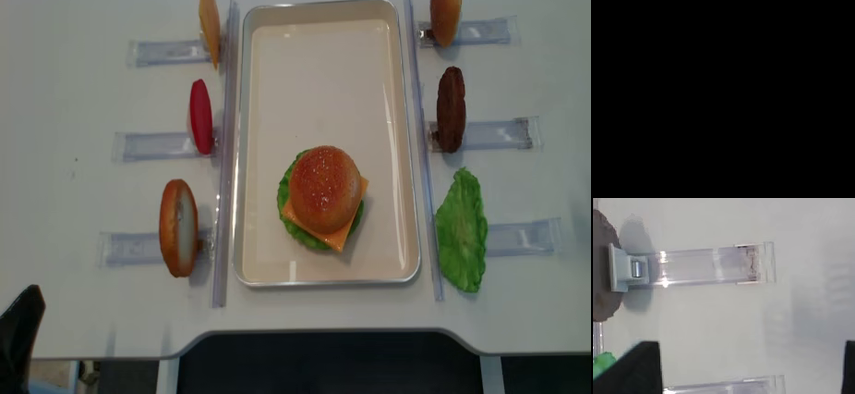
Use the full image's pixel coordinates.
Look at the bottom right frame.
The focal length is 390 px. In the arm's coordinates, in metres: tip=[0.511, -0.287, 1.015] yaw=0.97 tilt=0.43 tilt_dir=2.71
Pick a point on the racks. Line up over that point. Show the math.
Racks: pixel (715, 264)
Going straight down, the gripper lands at: (770, 325)
Offset right in the image ≈ -0.051 m
Offset up in the image ≈ 0.057 m
Image right, in the arm's axes = (cos(yaw), sin(yaw)) = (cos(0.97), sin(0.97)) = (0.565, 0.825)
Image up, in the arm's axes = (-sin(yaw), cos(yaw)) = (-0.825, 0.565)
Move = offset right × image right + offset up × image up = -0.051 × (0.565, 0.825) + 0.057 × (-0.825, 0.565) = (-0.076, -0.010) m
New position = tip + move = (0.511, -0.287) + (-0.076, -0.010) = (0.435, -0.297) m
Distance to move = √((-0.076)² + (-0.010)²) = 0.077 m
Already lined up (within 0.02 m)? 0.077 ≥ 0.02, so no
